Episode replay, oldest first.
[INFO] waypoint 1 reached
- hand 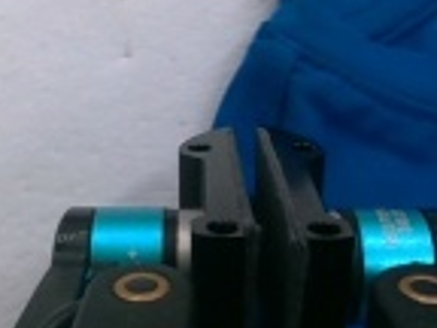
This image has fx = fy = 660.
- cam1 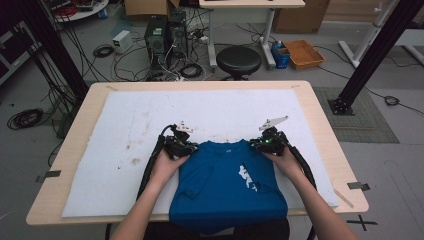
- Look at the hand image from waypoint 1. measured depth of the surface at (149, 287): 7.5 cm.
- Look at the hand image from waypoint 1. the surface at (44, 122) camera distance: 11.9 cm.
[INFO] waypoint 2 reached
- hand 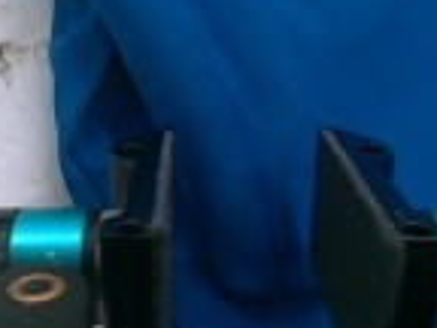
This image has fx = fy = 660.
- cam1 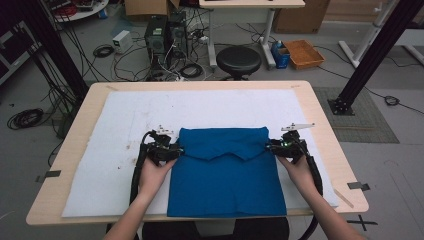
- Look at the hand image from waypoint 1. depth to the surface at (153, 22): 13.2 cm.
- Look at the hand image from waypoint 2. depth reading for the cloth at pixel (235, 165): 10.2 cm.
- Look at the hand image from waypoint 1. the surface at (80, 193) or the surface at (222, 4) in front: The surface at (80, 193).
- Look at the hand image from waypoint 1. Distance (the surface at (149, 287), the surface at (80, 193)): 4.3 cm.
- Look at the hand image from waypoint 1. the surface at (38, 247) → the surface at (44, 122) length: 2.4 cm.
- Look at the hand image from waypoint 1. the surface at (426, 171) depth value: 10.5 cm.
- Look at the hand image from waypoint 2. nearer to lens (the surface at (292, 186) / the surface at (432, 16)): The surface at (292, 186).
